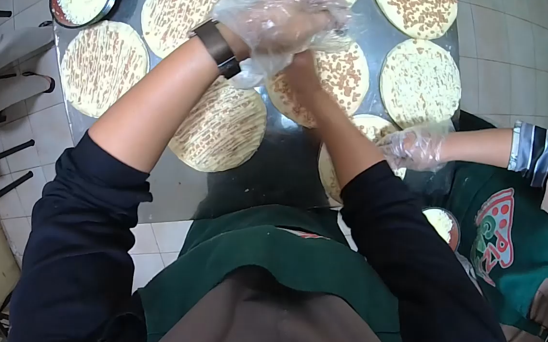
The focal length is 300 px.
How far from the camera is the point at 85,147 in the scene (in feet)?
0.750

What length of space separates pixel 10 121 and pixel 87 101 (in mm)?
1318

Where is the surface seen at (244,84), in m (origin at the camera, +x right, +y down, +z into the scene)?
(-0.053, -0.161, 0.534)

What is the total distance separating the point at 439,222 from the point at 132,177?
0.580 m

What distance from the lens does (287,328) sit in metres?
0.171

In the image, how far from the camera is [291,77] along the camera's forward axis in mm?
412

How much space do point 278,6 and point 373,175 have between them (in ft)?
0.875

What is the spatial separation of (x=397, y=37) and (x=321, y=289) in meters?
0.548

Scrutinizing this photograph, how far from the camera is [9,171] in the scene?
1.267 meters

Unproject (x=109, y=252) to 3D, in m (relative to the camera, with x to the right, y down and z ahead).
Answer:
(-0.137, 0.067, 0.214)

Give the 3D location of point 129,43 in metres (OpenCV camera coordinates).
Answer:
(-0.270, -0.254, 0.484)

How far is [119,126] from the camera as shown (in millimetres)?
221

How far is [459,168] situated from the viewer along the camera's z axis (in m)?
0.624

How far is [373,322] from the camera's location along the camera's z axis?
19.4 centimetres

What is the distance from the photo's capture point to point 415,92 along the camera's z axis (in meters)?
0.542

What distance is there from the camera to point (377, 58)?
55.0 cm
